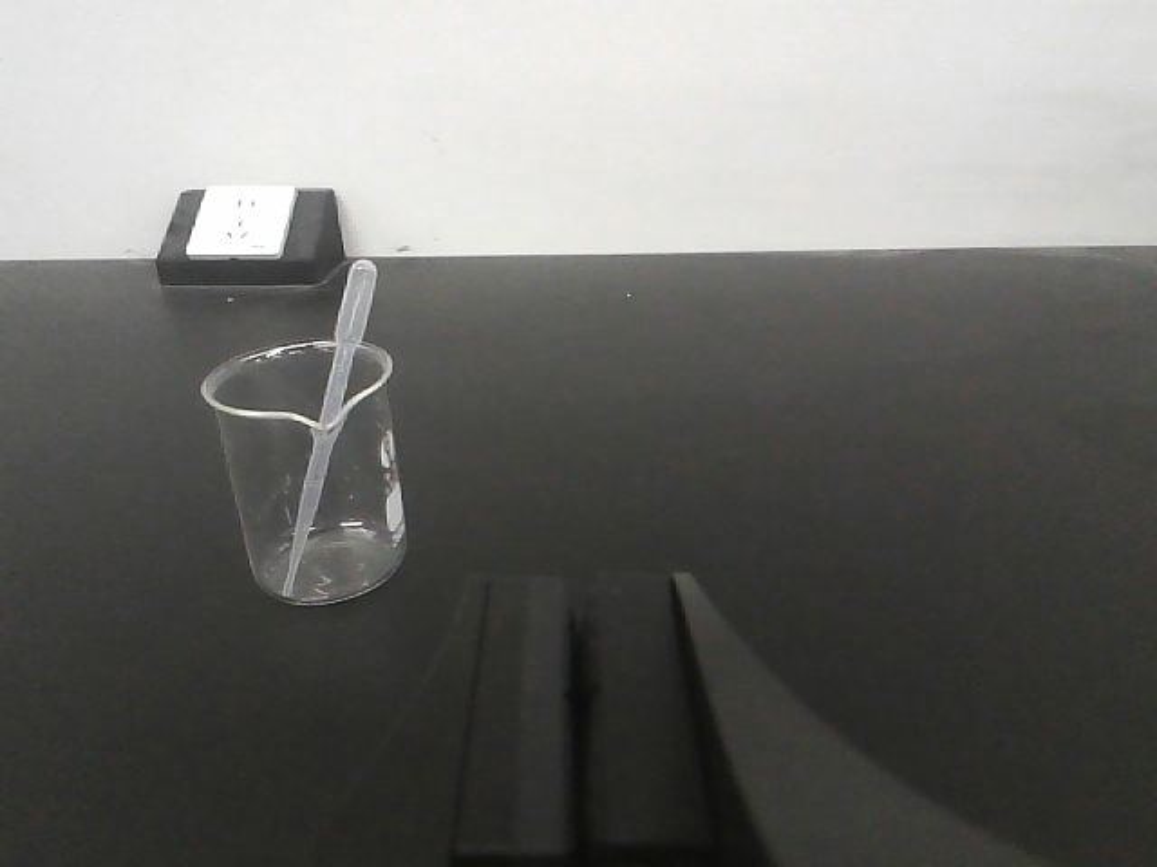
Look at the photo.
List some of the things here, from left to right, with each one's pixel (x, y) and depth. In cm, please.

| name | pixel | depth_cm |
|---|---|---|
| clear glass beaker | [264, 401] | 40.5 |
| black power outlet box | [313, 248] | 82.0 |

